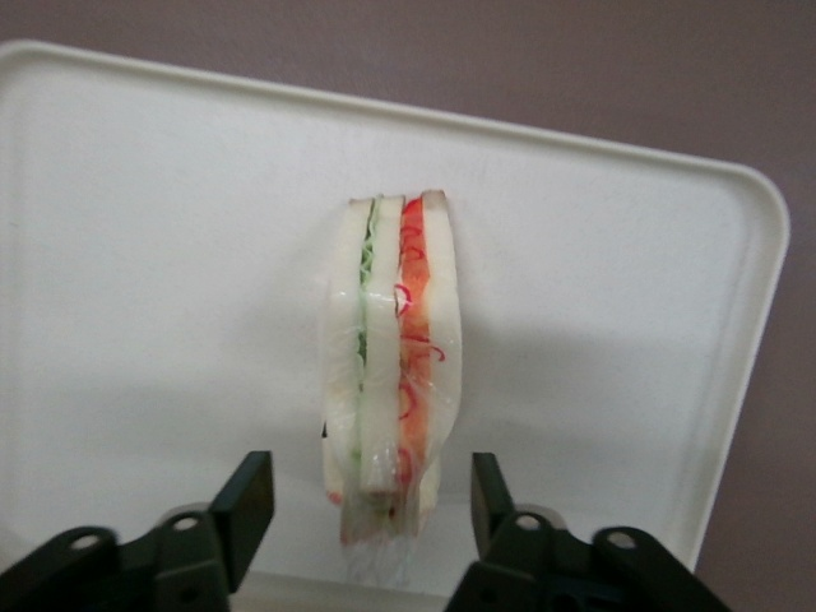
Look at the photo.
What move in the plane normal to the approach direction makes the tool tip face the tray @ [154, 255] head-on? left 4.4 inches and up 2.6 inches
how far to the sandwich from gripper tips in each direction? right 0.2 inches, up 1.1 inches and forward 0.8 inches
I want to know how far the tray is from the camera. around 9.3 inches
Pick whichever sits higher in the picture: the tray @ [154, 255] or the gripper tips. the tray @ [154, 255]
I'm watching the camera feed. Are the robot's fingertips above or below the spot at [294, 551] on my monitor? above
